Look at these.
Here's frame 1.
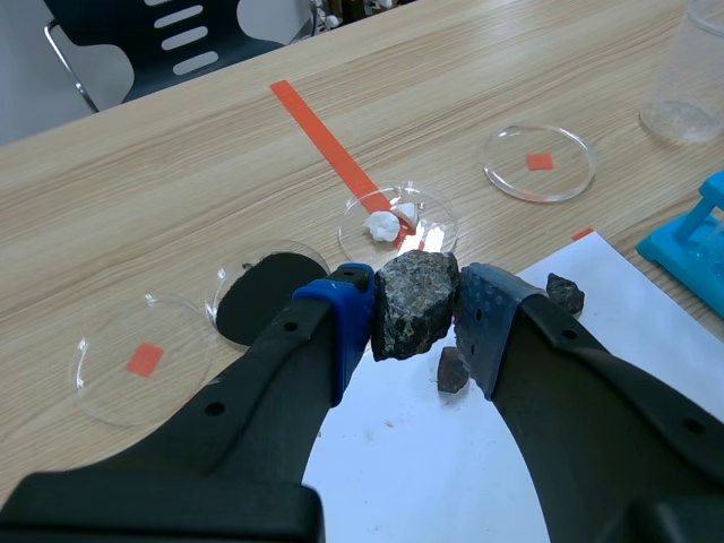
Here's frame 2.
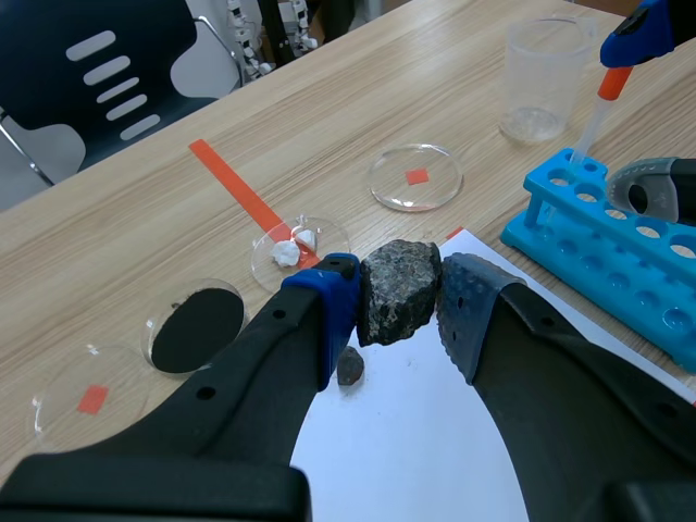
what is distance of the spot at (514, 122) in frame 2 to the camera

The depth is 42.0 cm.

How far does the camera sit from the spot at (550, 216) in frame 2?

Depth: 34.6 cm.

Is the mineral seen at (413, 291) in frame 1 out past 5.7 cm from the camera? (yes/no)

Yes

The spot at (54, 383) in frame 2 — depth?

Roughly 33.0 cm from the viewpoint.

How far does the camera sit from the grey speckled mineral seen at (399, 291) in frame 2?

13.1 cm or so.

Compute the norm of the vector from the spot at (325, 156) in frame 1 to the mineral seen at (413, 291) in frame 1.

approx 27.7 cm

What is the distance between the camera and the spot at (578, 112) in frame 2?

That's 44.1 cm.

